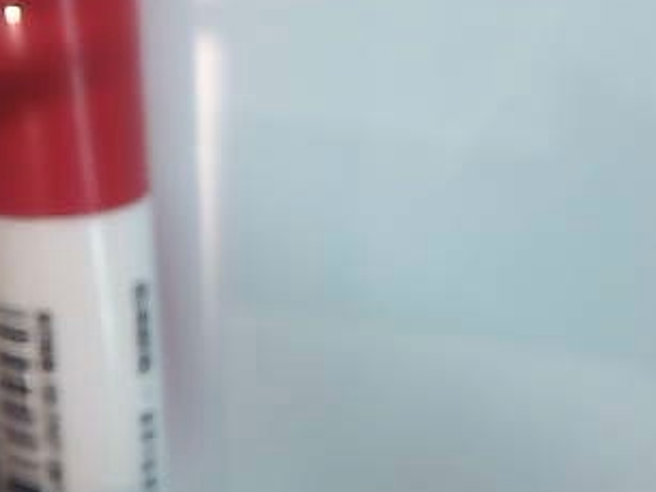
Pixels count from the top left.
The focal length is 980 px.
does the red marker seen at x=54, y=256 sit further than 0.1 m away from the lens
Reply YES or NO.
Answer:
NO
